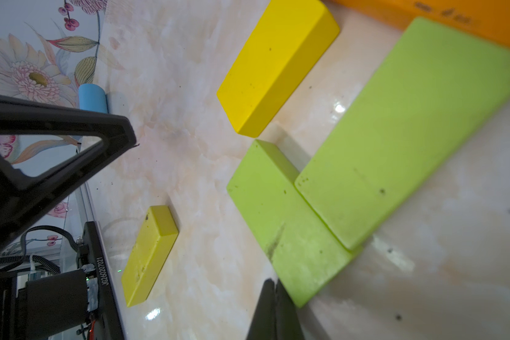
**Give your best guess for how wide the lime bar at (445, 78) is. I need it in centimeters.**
It measures about 3.0 cm.

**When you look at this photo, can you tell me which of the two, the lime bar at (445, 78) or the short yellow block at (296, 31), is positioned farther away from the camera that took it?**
The short yellow block sits farther back.

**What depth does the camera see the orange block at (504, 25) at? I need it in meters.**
It's about 0.047 m away.

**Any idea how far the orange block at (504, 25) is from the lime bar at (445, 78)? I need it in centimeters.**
Roughly 1.4 cm in a straight line.

